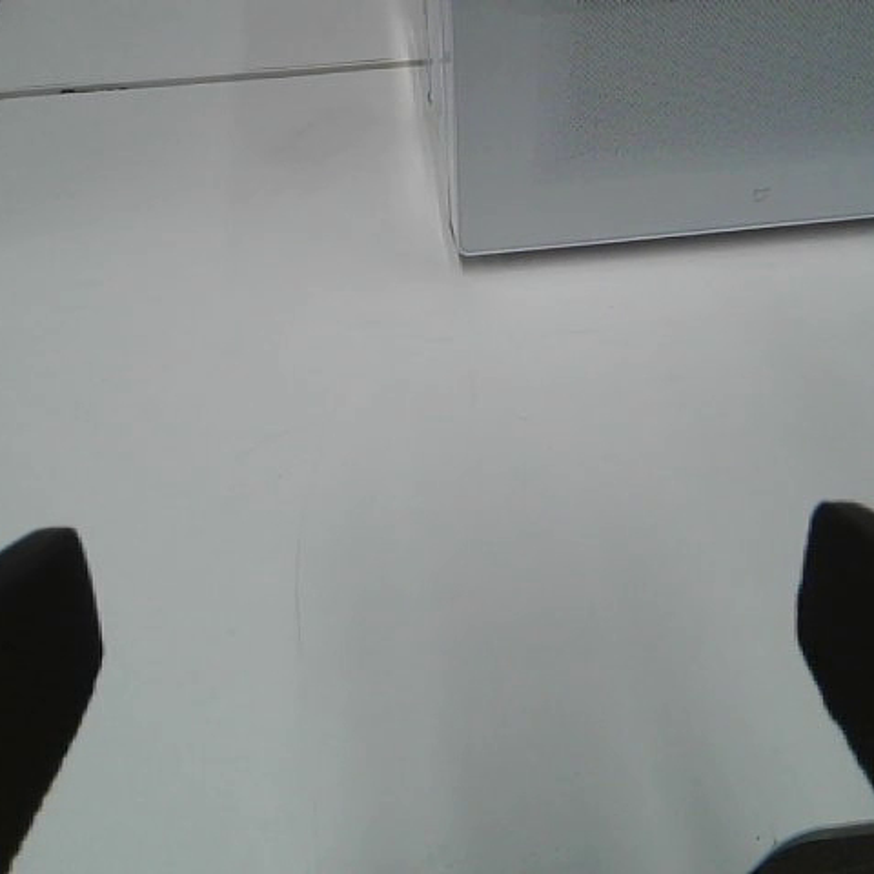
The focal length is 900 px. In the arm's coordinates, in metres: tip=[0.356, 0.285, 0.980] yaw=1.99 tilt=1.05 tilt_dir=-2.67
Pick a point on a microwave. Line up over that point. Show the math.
Microwave: pixel (592, 119)
Going straight down, the gripper lands: below the image
Error right in the image ≈ 0.063 m
Error up in the image ≈ 0.344 m
Image right, in the arm's axes = (cos(yaw), sin(yaw)) = (cos(1.99), sin(1.99)) = (-0.407, 0.913)
Image up, in the arm's axes = (-sin(yaw), cos(yaw)) = (-0.913, -0.407)
Move = error right · image right + error up · image up = 0.063 · (-0.407, 0.913) + 0.344 · (-0.913, -0.407) = (-0.340, -0.082) m
New position = tip + move = (0.356, 0.285) + (-0.340, -0.082) = (0.016, 0.203) m
Length of the move = √((-0.340)² + (-0.082)²) = 0.350 m
Lined up before the move (within 0.02 m)? 0.350 ≥ 0.02, so no
